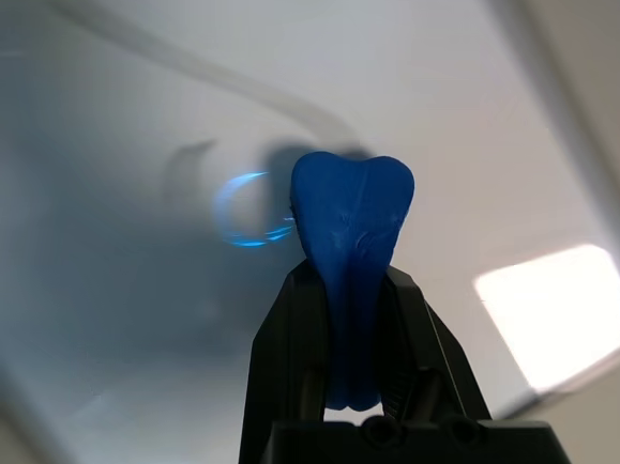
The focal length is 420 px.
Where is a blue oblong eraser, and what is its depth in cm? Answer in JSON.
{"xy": [351, 236], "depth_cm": 12.0}
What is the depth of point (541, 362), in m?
0.184
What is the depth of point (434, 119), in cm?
15.5
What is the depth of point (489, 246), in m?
0.168
